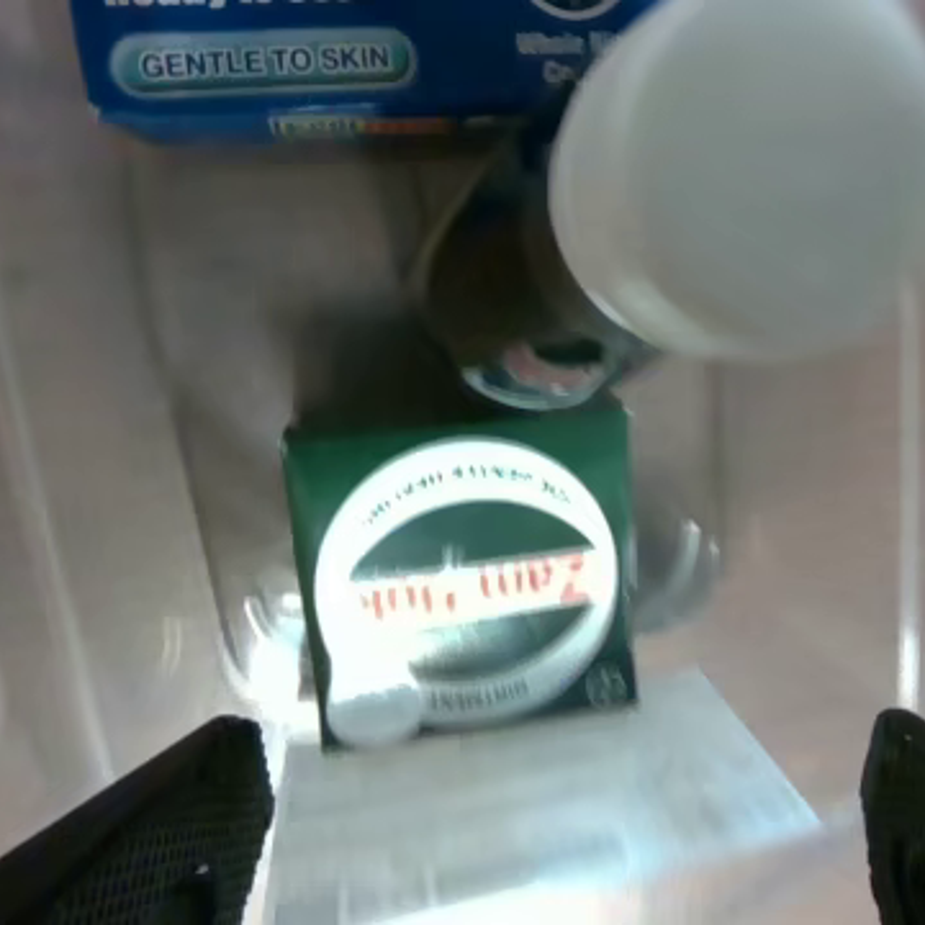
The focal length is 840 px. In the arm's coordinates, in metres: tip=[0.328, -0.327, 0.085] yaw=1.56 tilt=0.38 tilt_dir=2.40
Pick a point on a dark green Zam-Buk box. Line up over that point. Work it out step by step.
Dark green Zam-Buk box: at (463, 522)
Where the gripper would land: (460, 598)
Gap right in the image: about 0.001 m
Gap up in the image: about 0.014 m
Image right, in the arm's axes = (cos(yaw), sin(yaw)) = (cos(1.56), sin(1.56)) = (0.011, 1.000)
Image up, in the arm's axes = (-sin(yaw), cos(yaw)) = (-1.000, 0.011)
Move = gap right * image right + gap up * image up = 0.001 * (0.011, 1.000) + 0.014 * (-1.000, 0.011) = (-0.014, 0.001) m
Target = tip + move = (0.328, -0.327) + (-0.014, 0.001) = (0.314, -0.326) m
Length of the move = sqrt((-0.014)^2 + 0.001^2) = 0.014 m
Lined up before the move (within 0.02 m)? 0.014 < 0.02, so yes
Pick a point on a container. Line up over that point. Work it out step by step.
Container: at (44, 304)
Where the gripper would land: (460, 598)
Gap right in the image: about -0.073 m
Gap up in the image: about 0.051 m
Image right, in the arm's axes = (cos(yaw), sin(yaw)) = (cos(1.56), sin(1.56)) = (0.011, 1.000)
Image up, in the arm's axes = (-sin(yaw), cos(yaw)) = (-1.000, 0.011)
Move = gap right * image right + gap up * image up = -0.073 * (0.011, 1.000) + 0.051 * (-1.000, 0.011) = (-0.052, -0.072) m
Target = tip + move = (0.328, -0.327) + (-0.052, -0.072) = (0.276, -0.399) m
Length of the move = sqrt((-0.052)^2 + (-0.072)^2) = 0.089 m
Lined up before the move (within 0.02 m)? 0.089 >= 0.02, so no
